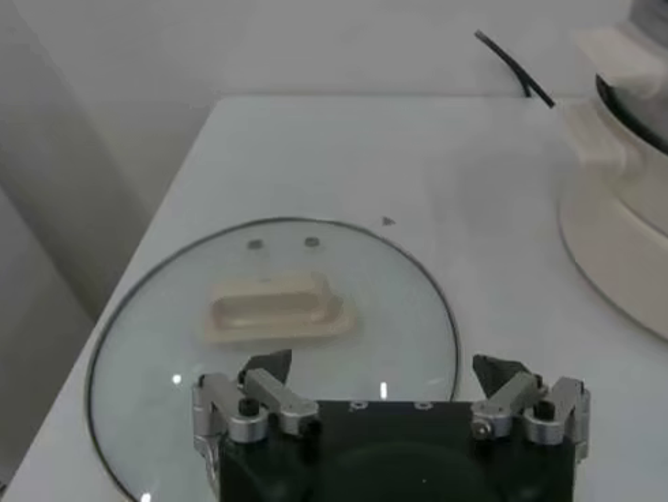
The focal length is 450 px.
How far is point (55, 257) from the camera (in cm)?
86.5
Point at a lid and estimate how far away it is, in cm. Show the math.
Location: (297, 284)
Endpoints: (88, 419), (428, 275)
Span in the image = √((428 − 88)² + (419 − 275)²) = 369 px
True span ≈ 28.6 cm
Depth = focal length × true span / span in the image = 450 × 28.6 / 369 = 34.9 cm
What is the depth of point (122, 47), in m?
0.600
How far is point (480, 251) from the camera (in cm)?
43.2
